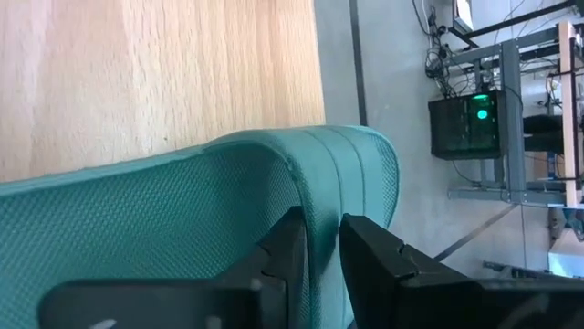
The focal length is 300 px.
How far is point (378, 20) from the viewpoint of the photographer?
2.04m

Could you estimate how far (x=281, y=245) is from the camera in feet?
0.24

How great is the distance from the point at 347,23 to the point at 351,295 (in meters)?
1.99

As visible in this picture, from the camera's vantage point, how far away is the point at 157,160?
0.369 ft

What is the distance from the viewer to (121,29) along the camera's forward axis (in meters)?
0.12

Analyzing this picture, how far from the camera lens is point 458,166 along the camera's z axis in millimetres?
2752

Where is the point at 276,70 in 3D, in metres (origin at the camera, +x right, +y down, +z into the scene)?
(-0.010, -0.055, 0.172)

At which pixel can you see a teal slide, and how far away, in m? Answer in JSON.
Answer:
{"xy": [182, 228], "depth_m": 0.114}

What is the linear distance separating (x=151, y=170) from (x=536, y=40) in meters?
2.93

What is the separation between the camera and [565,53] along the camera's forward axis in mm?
2002

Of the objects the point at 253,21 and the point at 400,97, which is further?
the point at 400,97

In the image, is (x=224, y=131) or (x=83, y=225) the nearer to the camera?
(x=83, y=225)

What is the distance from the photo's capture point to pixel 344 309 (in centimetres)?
11.4

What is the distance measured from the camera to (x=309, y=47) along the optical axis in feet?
0.62

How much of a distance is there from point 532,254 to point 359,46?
4.58 metres

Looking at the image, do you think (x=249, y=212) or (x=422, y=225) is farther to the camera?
(x=422, y=225)

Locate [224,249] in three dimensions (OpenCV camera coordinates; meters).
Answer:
(-0.029, 0.035, 0.123)

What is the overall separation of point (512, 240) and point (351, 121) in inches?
137.55
